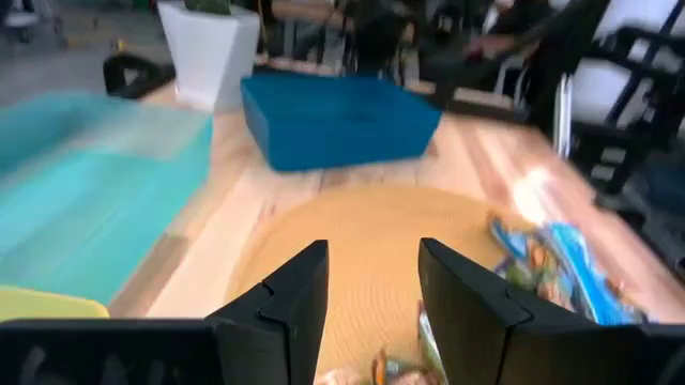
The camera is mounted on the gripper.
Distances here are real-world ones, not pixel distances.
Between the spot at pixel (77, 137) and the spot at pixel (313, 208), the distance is 293 millimetres.
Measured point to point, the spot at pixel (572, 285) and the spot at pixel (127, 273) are 369 millimetres apart.
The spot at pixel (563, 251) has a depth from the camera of 313 millimetres.
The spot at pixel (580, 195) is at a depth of 501 millimetres.
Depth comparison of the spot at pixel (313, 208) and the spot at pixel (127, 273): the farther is the spot at pixel (313, 208).
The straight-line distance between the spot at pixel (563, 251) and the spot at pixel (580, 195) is 243 millimetres.
